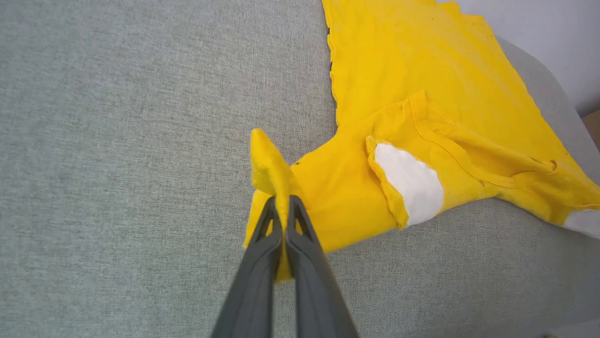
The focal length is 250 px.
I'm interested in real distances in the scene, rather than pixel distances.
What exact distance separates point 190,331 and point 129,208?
0.255ft

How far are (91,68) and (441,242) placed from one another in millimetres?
289

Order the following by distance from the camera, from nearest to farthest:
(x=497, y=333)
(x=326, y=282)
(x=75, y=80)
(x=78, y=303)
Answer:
(x=326, y=282)
(x=78, y=303)
(x=75, y=80)
(x=497, y=333)

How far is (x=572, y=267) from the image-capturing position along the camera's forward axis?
0.28 meters

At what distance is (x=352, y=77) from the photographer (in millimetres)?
220

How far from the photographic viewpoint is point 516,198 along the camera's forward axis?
25.0 centimetres

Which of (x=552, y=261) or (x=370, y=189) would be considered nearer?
(x=370, y=189)

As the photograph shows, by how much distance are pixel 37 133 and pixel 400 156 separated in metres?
0.23

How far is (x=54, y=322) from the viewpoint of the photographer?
0.375 feet

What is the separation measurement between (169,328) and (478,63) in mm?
407

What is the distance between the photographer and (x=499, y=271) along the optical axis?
0.771ft

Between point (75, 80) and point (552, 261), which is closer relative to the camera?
point (75, 80)

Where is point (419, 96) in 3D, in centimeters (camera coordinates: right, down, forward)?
(10.5, -6.3, 22.3)

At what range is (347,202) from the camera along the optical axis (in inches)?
5.84

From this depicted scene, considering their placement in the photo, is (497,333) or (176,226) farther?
(497,333)

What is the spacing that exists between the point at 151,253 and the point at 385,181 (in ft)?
0.48

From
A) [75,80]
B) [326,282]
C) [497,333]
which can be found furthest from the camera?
[497,333]

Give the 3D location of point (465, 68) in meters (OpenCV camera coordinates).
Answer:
(0.195, -0.118, 0.295)

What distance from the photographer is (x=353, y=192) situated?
153 millimetres

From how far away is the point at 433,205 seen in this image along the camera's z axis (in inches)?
6.97

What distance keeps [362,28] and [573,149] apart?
1.143 ft

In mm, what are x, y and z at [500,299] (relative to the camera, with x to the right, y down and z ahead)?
(186, 121, 232)

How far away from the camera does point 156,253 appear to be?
14.2 centimetres
